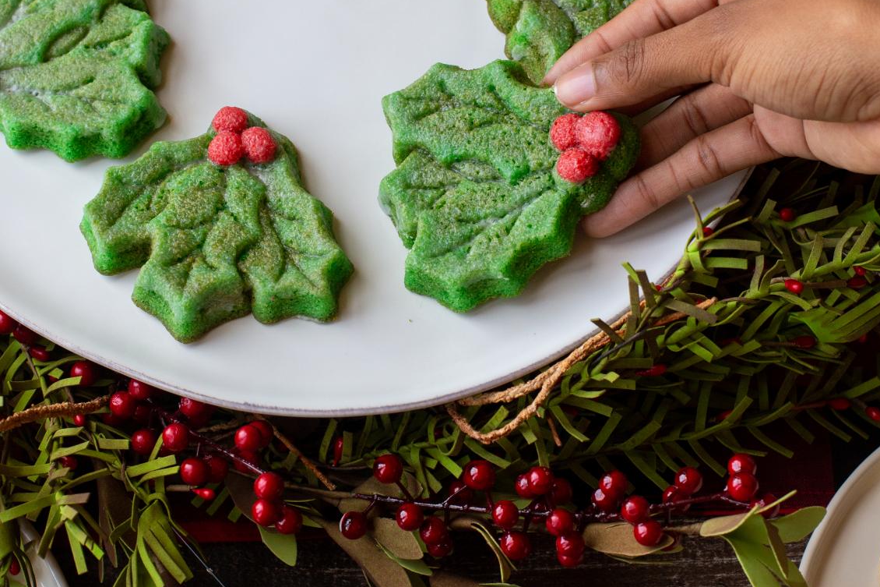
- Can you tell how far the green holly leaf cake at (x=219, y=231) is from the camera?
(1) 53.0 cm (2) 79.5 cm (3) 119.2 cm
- 1
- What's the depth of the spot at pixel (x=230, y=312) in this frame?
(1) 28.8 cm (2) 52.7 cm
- 2
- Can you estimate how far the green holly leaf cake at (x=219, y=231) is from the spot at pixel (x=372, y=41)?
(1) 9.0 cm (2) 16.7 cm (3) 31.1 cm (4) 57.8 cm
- 1
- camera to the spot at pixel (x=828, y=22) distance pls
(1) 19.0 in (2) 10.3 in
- 1
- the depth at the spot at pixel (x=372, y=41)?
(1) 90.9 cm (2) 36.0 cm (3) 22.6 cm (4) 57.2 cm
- 4
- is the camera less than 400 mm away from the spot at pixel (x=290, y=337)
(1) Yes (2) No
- 2
